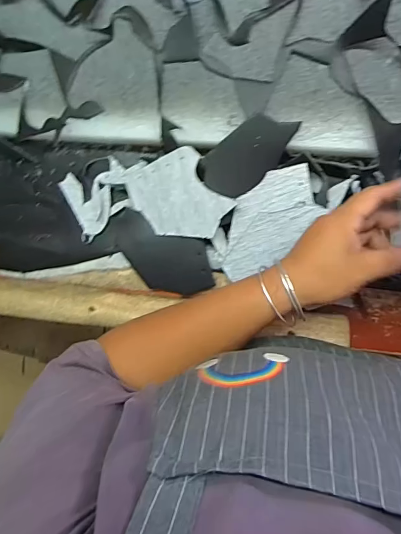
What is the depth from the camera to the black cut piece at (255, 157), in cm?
42.9
